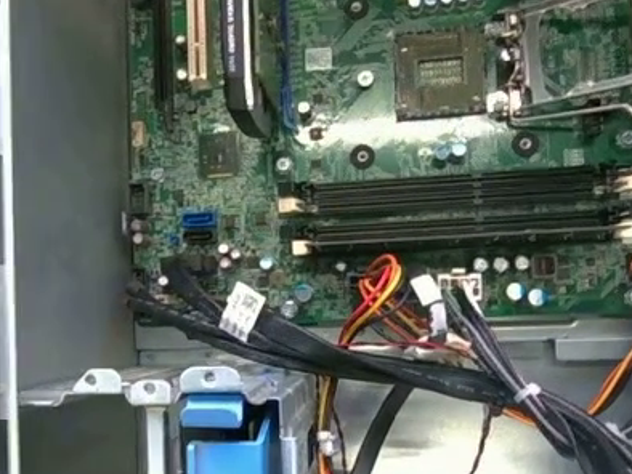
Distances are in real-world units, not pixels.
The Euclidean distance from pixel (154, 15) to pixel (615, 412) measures 0.293 m.
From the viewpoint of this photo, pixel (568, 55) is 0.317 m away.
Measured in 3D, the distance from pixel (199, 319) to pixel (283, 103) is 0.115 m.
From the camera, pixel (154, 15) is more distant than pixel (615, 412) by 0.045 m.
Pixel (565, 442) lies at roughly 0.241 m from the camera.
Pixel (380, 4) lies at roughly 0.330 m from the camera.
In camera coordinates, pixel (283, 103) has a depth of 0.311 m.
